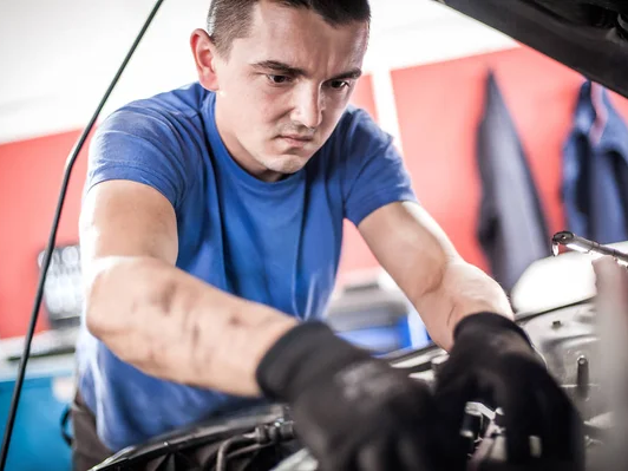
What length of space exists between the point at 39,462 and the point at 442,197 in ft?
4.56

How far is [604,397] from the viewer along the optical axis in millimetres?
464

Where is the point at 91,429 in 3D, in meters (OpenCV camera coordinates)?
(-0.40, 0.35, 0.95)

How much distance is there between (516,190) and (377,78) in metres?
0.58

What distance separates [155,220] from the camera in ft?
1.89

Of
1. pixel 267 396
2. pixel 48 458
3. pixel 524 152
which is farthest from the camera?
pixel 524 152

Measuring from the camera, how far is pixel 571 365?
0.60 metres

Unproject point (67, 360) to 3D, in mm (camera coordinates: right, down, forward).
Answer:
(-579, 294, 1258)

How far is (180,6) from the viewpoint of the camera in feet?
3.32

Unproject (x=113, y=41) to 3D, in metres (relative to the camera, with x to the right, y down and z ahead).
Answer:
(-0.39, -0.37, 1.03)

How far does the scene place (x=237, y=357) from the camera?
368 mm

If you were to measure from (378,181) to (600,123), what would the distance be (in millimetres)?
1215

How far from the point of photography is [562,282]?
0.86 m

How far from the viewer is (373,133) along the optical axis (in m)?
0.89

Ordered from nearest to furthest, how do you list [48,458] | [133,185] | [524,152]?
[133,185], [48,458], [524,152]

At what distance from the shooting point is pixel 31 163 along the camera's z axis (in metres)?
1.23

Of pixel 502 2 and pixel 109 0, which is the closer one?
pixel 502 2

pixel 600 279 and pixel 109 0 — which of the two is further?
pixel 109 0

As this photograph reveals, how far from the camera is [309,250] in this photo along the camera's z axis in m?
0.85

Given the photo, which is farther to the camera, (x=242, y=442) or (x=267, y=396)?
(x=242, y=442)

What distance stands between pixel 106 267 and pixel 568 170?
1658 mm

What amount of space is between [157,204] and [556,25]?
1.90 ft

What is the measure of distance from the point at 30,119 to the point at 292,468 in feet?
3.15
